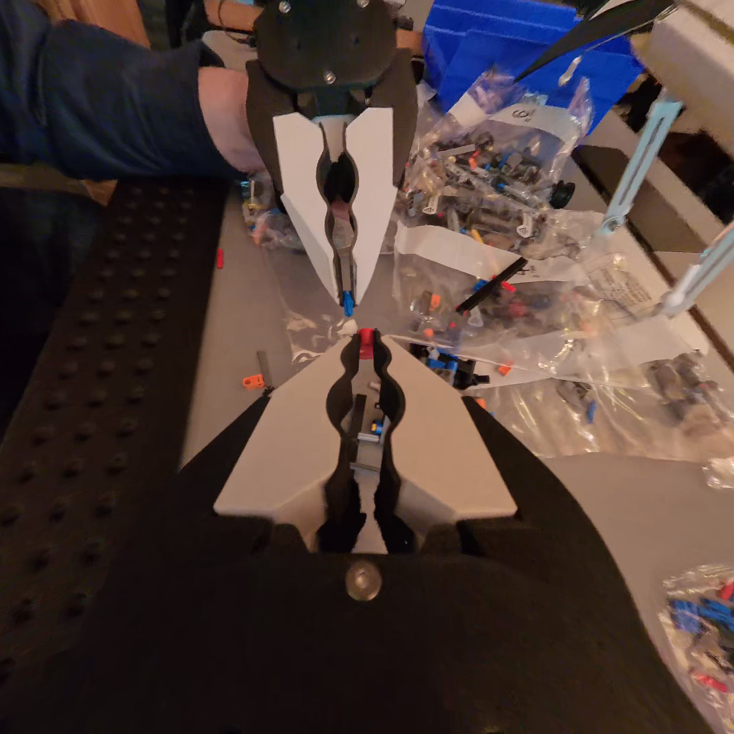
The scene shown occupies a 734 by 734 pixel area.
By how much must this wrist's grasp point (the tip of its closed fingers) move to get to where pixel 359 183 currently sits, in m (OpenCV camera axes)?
(-0.004, -0.083, 0.011)

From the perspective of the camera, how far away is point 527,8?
1.725 ft

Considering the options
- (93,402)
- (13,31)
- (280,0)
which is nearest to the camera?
(280,0)

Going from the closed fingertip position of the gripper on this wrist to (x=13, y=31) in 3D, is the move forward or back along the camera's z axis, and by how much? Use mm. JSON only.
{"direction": "forward", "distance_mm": 84}

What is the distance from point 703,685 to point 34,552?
14.95 inches

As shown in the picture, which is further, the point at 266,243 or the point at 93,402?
the point at 266,243

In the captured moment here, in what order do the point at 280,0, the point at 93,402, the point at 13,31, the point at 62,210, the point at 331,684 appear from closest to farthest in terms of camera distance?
the point at 331,684 → the point at 280,0 → the point at 93,402 → the point at 13,31 → the point at 62,210

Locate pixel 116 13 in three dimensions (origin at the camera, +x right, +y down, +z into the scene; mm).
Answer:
(-405, -570, 497)

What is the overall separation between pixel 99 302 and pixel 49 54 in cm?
21.0

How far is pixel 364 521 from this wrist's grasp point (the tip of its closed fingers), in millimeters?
127

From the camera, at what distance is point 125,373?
207mm

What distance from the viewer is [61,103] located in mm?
256

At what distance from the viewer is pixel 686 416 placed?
26.1 centimetres

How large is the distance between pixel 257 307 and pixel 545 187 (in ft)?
1.26

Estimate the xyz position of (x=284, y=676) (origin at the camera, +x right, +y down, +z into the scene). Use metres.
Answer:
(-0.011, 0.040, 0.040)

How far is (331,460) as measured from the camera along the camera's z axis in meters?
0.07

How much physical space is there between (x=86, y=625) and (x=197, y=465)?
0.501 ft

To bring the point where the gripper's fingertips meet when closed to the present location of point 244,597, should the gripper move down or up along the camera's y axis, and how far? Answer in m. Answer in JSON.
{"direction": "down", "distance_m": 0.050}

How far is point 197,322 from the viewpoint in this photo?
9.68 inches

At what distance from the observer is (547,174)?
0.39 metres

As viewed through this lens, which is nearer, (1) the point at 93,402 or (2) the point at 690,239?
(1) the point at 93,402

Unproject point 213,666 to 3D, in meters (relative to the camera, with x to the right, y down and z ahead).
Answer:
(-0.020, 0.040, 0.041)

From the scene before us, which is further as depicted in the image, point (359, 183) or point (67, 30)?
point (67, 30)

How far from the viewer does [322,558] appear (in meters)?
0.05

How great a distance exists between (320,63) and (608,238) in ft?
1.27

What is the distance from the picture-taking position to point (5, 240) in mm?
347

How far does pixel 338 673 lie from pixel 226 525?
0.03 m
